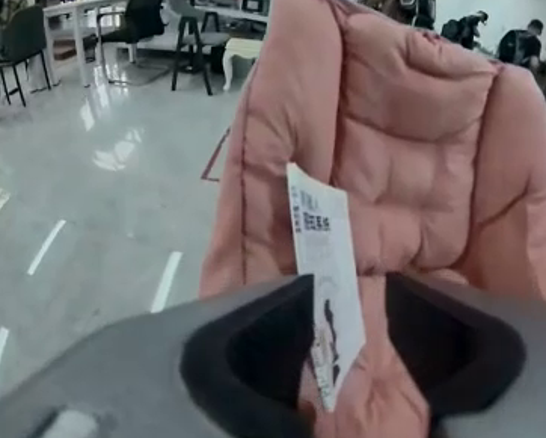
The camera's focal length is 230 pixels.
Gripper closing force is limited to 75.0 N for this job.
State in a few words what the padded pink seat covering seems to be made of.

Soft padded fabric

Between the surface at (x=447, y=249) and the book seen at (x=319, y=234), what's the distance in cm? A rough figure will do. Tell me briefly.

My estimate is 33 cm.

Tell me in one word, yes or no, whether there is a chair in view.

Yes

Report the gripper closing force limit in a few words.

75.0 N

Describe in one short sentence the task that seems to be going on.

A gripper is picking up or placing a thin printed booklet at a padded chair.

